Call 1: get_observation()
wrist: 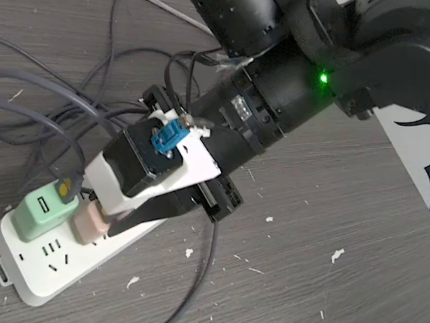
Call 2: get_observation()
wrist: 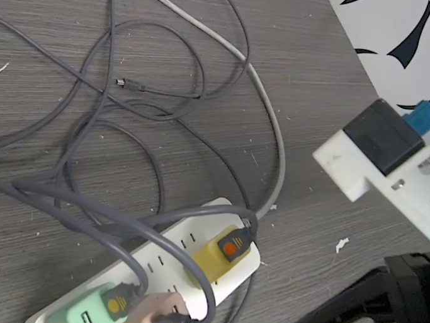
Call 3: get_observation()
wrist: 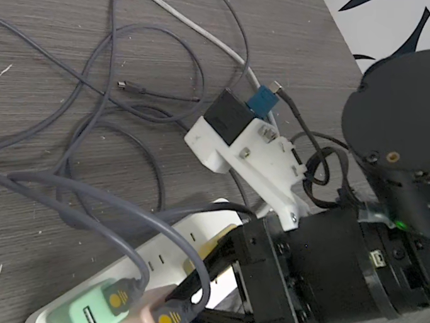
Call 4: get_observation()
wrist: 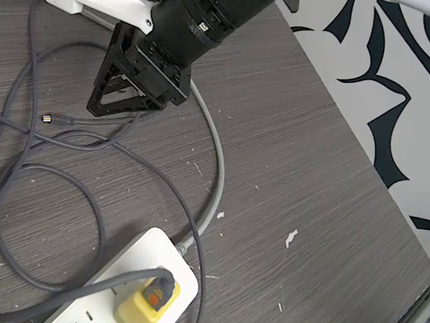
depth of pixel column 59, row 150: 0.410 meters.
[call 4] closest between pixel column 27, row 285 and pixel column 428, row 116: Pixel column 27, row 285.
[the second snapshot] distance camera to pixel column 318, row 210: 0.579 meters.
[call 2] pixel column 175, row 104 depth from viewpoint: 0.490 meters.
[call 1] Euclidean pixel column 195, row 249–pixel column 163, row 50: 0.263 meters.
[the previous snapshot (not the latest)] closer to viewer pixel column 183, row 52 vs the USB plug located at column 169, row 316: The USB plug located at column 169, row 316.
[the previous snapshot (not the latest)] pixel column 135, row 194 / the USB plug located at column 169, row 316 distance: 0.147 meters.
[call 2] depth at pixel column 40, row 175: 0.346 meters.
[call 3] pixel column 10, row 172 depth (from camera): 0.335 meters.
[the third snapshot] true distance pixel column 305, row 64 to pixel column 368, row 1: 0.278 meters.
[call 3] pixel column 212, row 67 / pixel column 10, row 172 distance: 0.316 meters.
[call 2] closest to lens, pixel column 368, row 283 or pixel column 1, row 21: Pixel column 368, row 283.
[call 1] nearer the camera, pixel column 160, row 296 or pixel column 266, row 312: Pixel column 160, row 296.
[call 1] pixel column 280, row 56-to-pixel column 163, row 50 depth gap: 0.291 meters.
